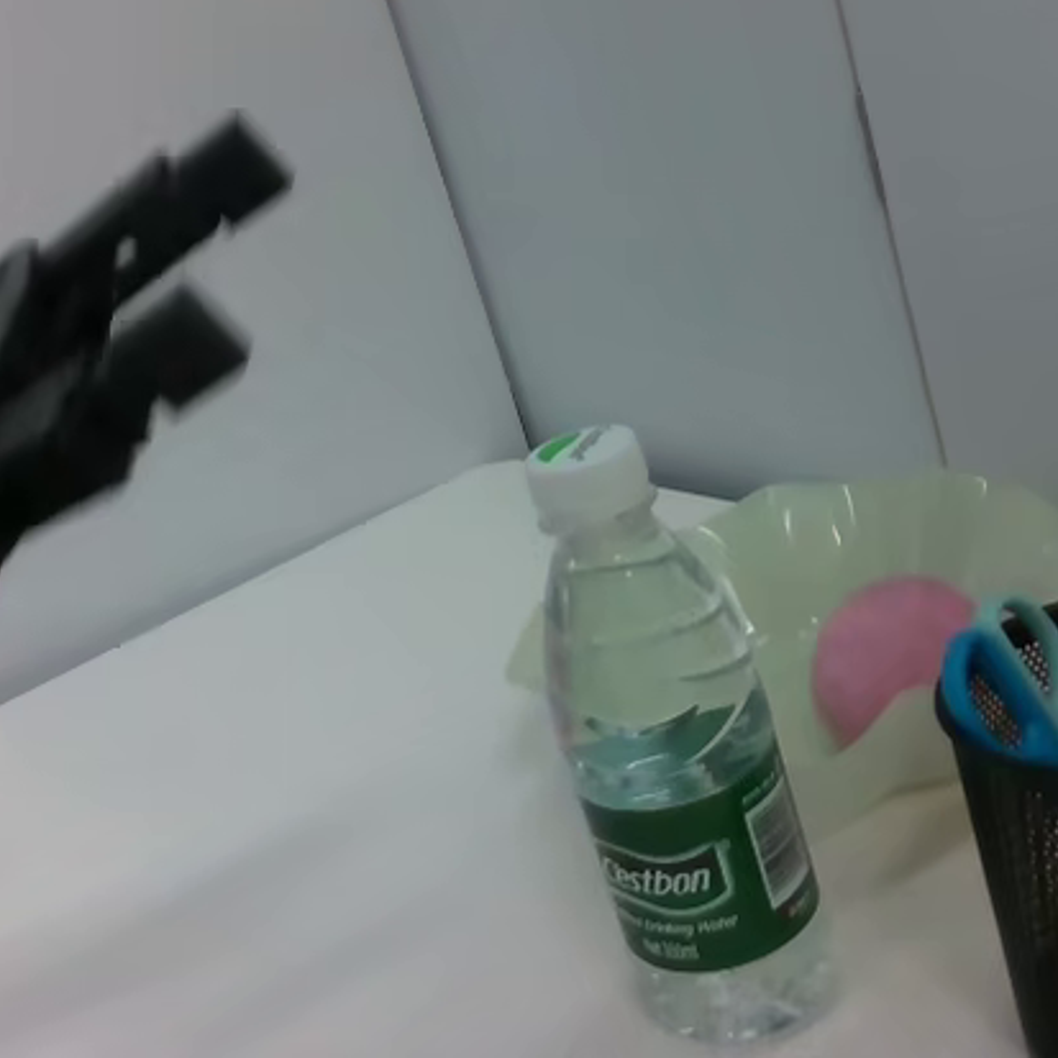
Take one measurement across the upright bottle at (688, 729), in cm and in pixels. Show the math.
Actual span ≈ 5.8 cm
Endpoints: (566, 762), (769, 708)
Span in the image = √((769 − 566)² + (762 − 708)²) = 210 px
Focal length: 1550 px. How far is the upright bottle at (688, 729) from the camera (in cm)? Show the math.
Depth = focal length × actual span ÷ span in the image = 1550 × 5.8 ÷ 210 = 42.8 cm
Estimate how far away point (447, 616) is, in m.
0.807
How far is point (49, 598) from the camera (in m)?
0.906
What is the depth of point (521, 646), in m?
0.613
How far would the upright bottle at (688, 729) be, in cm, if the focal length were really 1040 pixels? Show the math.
Depth = focal length × actual span ÷ span in the image = 1040 × 5.8 ÷ 210 = 28.7 cm
